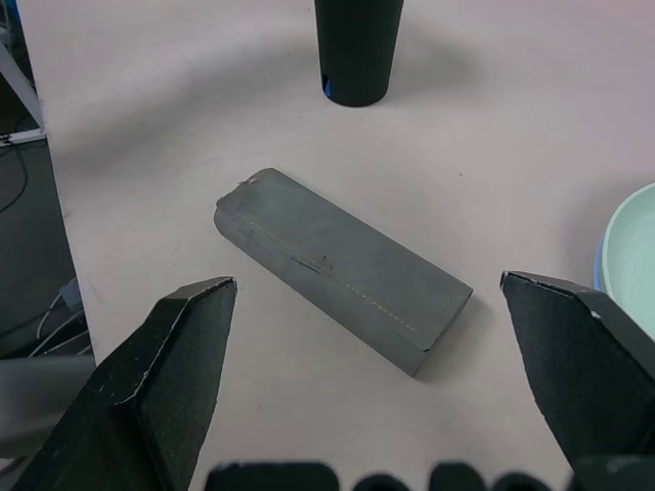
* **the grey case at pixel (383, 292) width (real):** 0.055 m
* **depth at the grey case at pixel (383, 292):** 0.213 m
